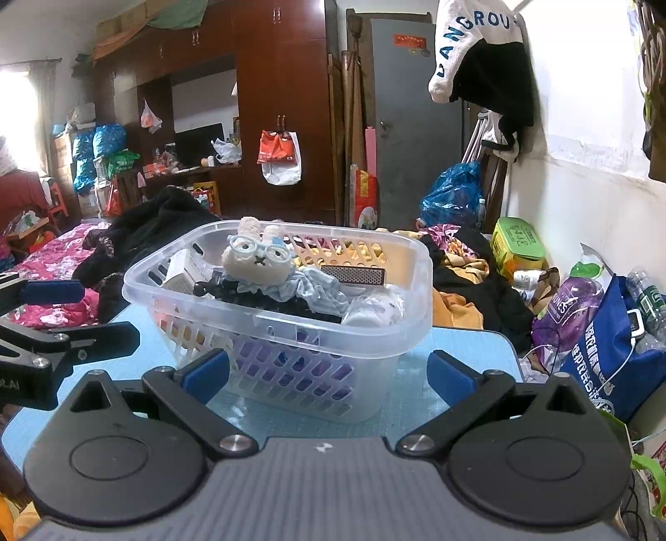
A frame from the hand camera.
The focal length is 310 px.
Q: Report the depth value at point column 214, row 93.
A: Roughly 2.54 m
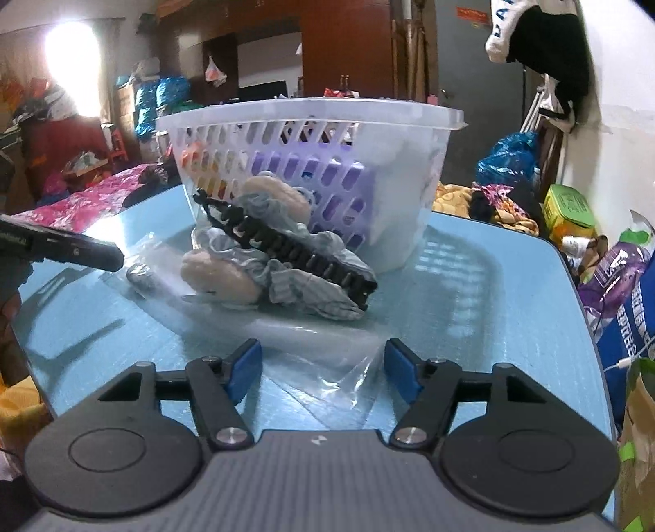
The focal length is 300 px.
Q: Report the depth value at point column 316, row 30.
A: Roughly 1.91 m
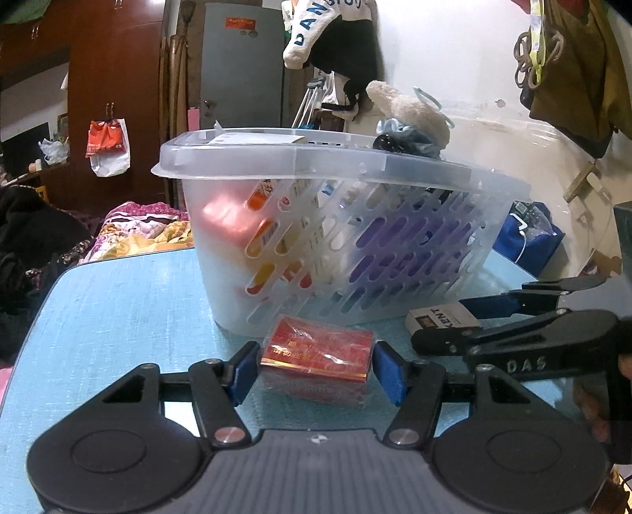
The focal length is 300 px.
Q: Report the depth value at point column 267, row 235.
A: Roughly 0.16 m
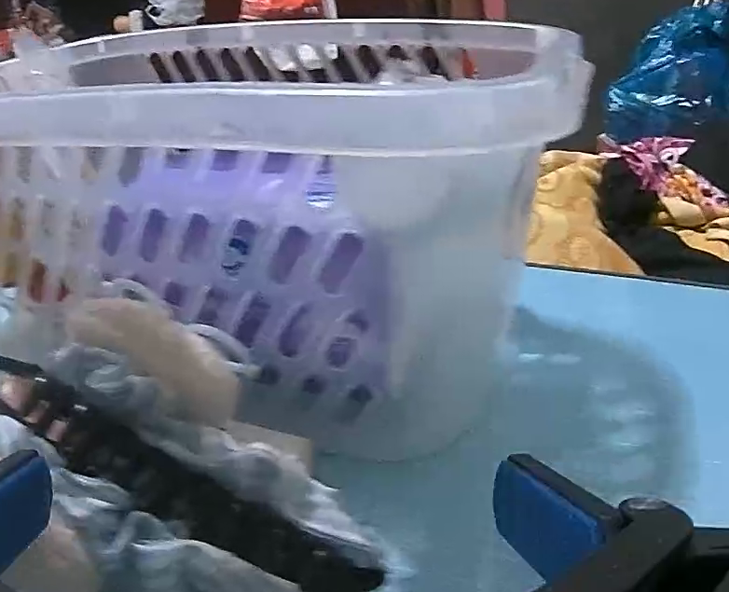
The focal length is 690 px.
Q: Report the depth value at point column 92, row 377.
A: Roughly 0.17 m
